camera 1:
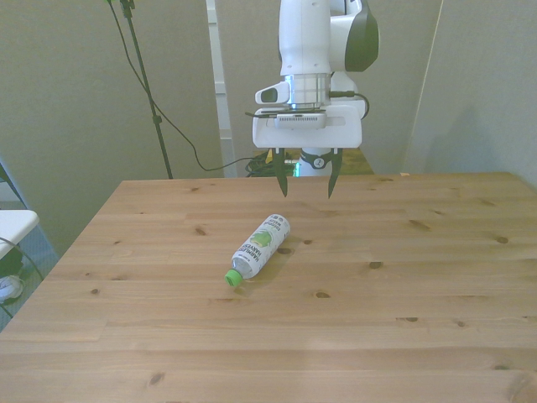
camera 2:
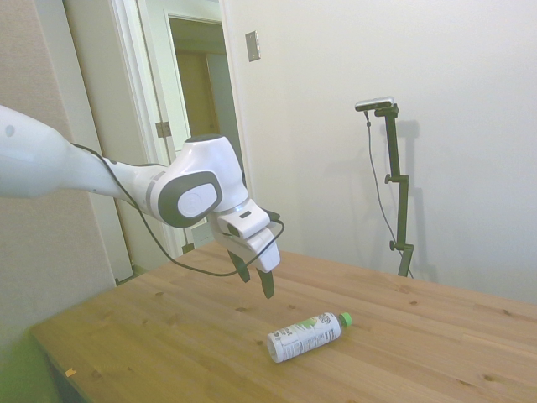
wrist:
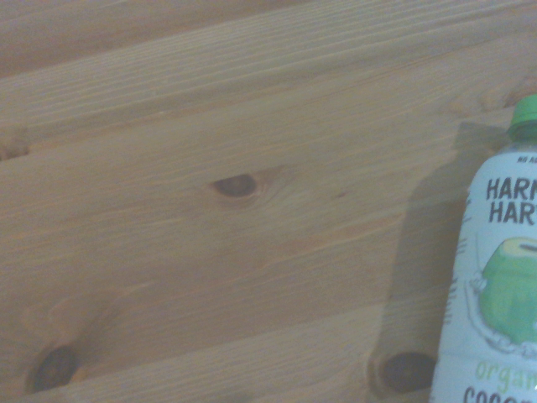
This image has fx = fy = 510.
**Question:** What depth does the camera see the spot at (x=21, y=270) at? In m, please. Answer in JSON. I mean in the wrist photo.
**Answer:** {"answer_m": 0.298}

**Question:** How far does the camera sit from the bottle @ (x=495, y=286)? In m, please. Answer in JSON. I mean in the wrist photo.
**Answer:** {"answer_m": 0.230}

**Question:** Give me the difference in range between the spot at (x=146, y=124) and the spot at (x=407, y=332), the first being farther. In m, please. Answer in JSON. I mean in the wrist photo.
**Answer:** {"answer_m": 0.042}

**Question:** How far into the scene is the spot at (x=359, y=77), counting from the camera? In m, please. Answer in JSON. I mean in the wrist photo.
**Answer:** {"answer_m": 0.322}

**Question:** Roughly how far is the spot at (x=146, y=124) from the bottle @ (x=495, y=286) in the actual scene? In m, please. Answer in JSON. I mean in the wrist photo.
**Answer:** {"answer_m": 0.218}

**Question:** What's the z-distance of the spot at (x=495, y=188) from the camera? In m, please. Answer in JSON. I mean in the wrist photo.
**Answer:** {"answer_m": 0.249}

